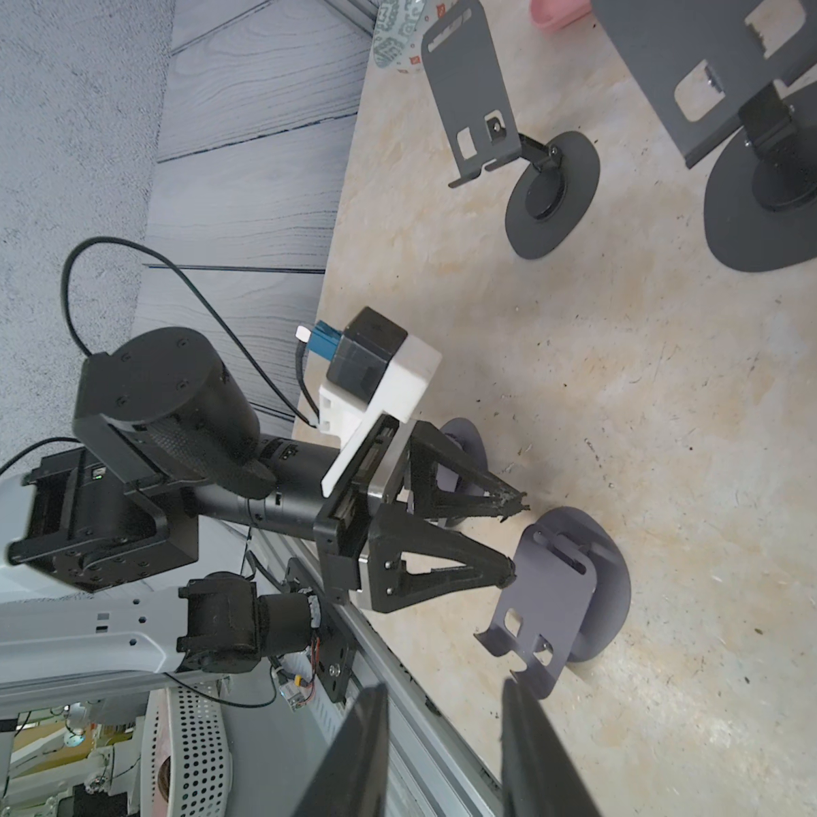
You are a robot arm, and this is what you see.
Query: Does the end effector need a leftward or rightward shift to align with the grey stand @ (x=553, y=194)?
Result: Right
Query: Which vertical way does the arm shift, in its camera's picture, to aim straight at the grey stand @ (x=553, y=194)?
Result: Up
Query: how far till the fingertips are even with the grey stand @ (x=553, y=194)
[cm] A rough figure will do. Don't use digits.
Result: Thirty centimetres
